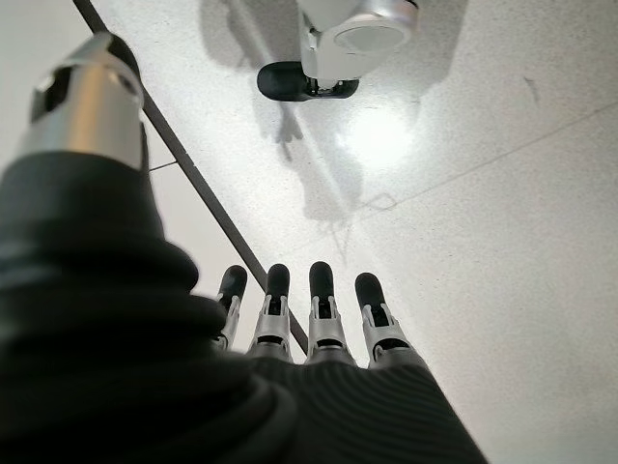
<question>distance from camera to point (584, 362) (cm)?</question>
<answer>Around 69.1 cm</answer>
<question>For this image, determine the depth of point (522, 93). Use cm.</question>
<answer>Around 52.7 cm</answer>
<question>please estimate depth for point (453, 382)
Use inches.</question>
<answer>Around 29.5 in</answer>
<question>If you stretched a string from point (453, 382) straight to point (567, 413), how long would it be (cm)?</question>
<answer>Around 27.0 cm</answer>
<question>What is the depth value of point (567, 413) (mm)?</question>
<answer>Around 734 mm</answer>
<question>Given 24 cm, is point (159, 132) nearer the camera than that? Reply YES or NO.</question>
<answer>NO</answer>
